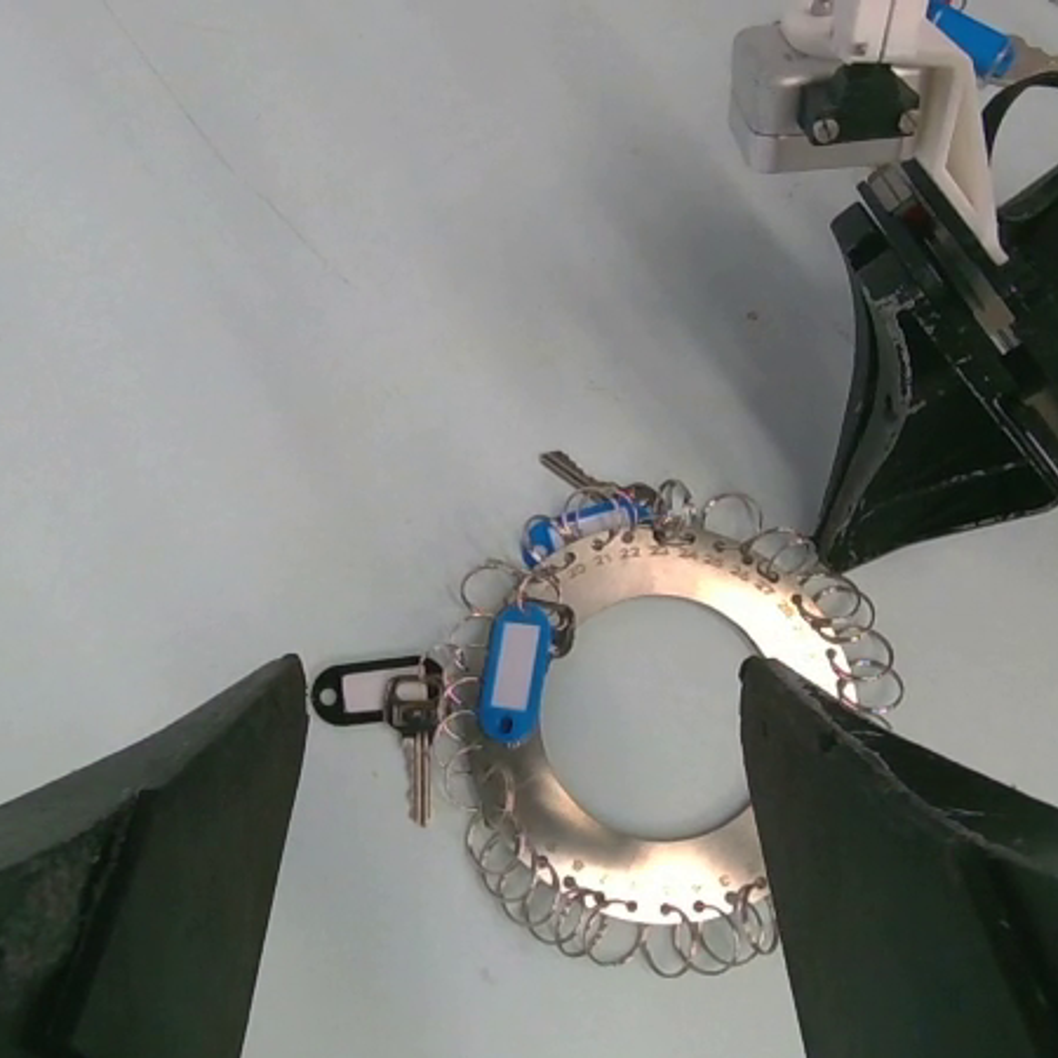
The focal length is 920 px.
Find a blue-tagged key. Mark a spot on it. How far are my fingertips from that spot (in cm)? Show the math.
Where the fingertips would meet: pixel (518, 680), depth: about 14.9 cm
Blue-tagged key: pixel (518, 657), depth: about 32.0 cm
Ahead = object depth - fingertip depth = 32.0 - 14.9 = 17.1 cm
Right of the fingertips: about -0.2 cm
Down from the fingertips: about 1.2 cm
Straight-line distance = sqrt(ahead^2 + right^2 + down^2) = sqrt(17.1^2 + (-0.2)^2 + 1.2^2) = 17.1 cm
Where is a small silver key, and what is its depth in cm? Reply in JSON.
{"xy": [1030, 59], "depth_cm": 38.6}
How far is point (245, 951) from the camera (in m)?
0.119
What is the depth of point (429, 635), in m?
0.332
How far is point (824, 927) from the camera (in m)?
0.110
